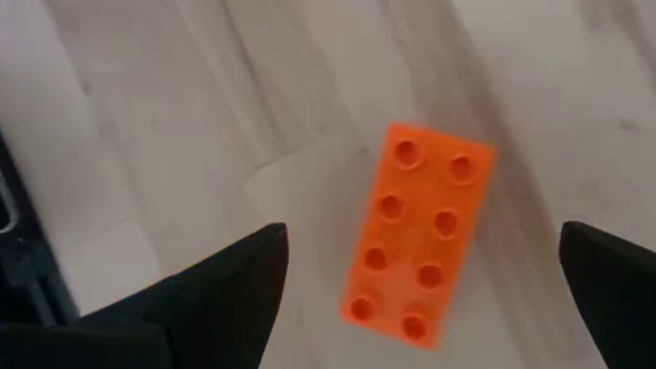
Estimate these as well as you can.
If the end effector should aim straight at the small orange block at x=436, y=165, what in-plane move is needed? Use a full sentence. Lining up the fingers on the small orange block at x=436, y=165 means moving them 0.005 m right and 0.014 m up.
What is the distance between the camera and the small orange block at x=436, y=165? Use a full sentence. From where the picture was taken, the small orange block at x=436, y=165 is about 0.120 m away.
